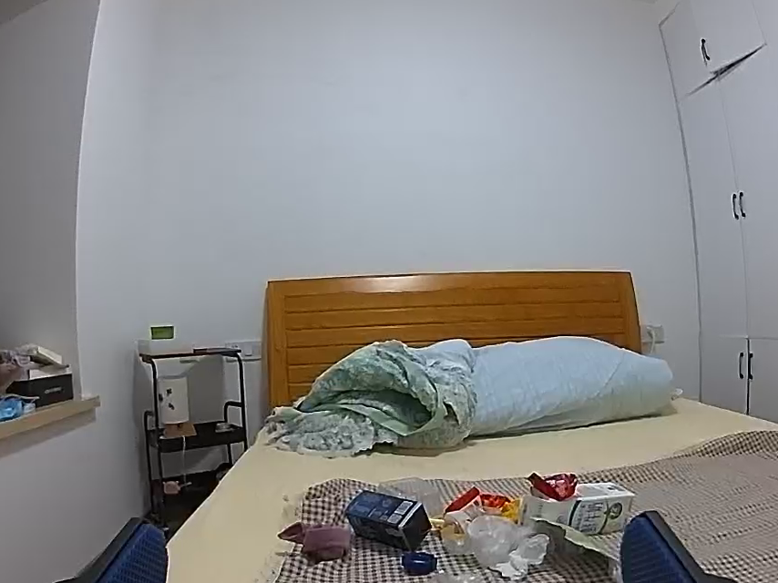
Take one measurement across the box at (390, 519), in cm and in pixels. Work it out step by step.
Physical size ≈ 14.4 cm
Edge pixels: (346, 506), (428, 532)
Size in pixels = sqrt((428 - 346)^2 + (532 - 506)^2) = 86 px
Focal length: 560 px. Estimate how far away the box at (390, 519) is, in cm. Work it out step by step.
Depth = focal length * physical size / size in pixels = 560 * 14.4 / 86 = 93.8 cm
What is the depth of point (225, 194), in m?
2.475
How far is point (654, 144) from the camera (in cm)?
262.5
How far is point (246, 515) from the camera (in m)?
1.080
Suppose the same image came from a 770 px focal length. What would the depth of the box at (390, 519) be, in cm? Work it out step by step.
Depth = focal length * physical size / size in pixels = 770 * 14.4 / 86 = 128.9 cm
